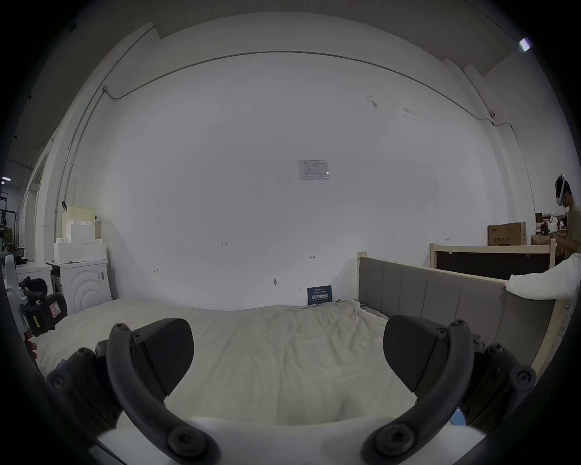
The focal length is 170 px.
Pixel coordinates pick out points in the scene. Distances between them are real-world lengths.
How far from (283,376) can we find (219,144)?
4.846 ft

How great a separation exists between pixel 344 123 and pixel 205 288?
5.676 ft

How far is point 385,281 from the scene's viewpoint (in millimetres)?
750

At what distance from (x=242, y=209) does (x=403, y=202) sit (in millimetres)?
1299

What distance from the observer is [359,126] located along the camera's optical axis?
1253 mm

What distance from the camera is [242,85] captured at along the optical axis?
120.8 centimetres

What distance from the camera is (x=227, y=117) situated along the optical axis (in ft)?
3.87

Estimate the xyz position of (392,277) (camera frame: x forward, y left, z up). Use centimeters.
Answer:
(69.6, -47.3, -20.8)

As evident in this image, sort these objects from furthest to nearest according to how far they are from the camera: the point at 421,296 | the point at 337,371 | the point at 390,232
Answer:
the point at 390,232 > the point at 421,296 > the point at 337,371

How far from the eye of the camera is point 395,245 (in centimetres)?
122.4

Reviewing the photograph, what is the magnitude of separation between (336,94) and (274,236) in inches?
57.28

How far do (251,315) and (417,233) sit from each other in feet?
4.83

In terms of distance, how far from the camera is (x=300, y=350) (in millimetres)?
581

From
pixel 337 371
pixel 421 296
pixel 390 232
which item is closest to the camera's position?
pixel 337 371

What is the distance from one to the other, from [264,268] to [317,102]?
4.840ft

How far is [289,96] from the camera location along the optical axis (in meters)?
1.23

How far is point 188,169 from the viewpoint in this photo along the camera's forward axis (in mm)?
1138

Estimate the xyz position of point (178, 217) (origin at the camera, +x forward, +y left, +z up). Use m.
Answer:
(1.119, 0.853, 0.120)

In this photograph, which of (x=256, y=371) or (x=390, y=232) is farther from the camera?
(x=390, y=232)

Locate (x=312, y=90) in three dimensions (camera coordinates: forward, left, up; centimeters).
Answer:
(124.9, -20.0, 134.0)

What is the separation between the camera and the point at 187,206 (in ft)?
3.70

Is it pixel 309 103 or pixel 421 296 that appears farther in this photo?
pixel 309 103
